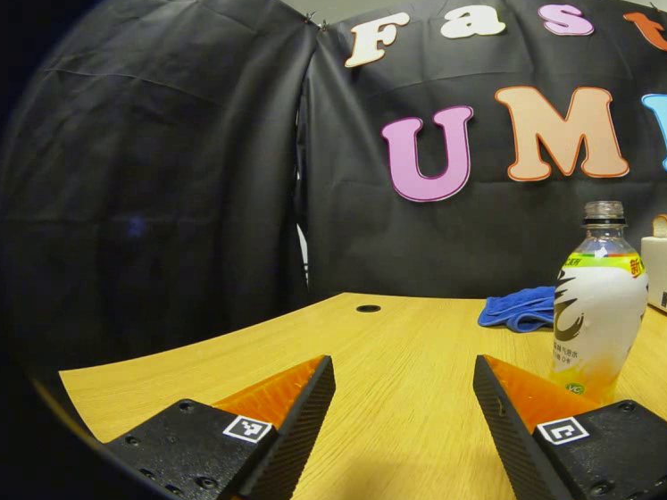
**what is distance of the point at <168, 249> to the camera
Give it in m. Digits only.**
0.637

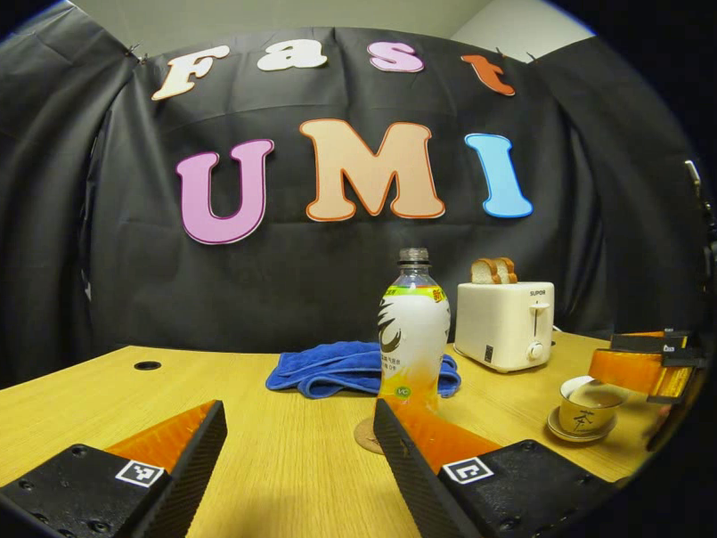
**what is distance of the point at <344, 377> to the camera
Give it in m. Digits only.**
0.390

